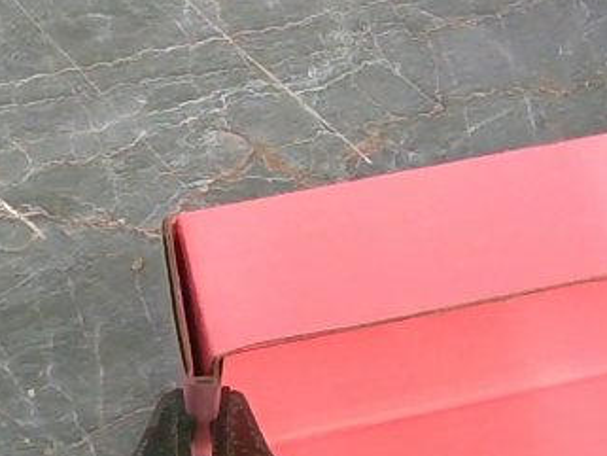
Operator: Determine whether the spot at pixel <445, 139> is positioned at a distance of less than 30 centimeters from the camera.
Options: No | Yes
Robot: Yes
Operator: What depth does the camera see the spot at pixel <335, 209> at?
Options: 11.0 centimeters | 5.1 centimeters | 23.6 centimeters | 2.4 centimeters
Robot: 11.0 centimeters
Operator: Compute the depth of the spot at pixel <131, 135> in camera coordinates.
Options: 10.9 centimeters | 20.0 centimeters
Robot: 20.0 centimeters
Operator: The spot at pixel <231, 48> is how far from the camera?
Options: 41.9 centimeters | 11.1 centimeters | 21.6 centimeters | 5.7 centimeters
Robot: 21.6 centimeters
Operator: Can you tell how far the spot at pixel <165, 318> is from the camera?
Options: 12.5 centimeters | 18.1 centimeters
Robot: 18.1 centimeters
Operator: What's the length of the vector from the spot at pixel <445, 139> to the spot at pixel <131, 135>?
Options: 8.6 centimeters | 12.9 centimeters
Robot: 8.6 centimeters
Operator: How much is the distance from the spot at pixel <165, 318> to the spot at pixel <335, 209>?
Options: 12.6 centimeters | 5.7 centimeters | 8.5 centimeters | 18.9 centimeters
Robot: 8.5 centimeters
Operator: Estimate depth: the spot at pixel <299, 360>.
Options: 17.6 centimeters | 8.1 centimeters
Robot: 17.6 centimeters
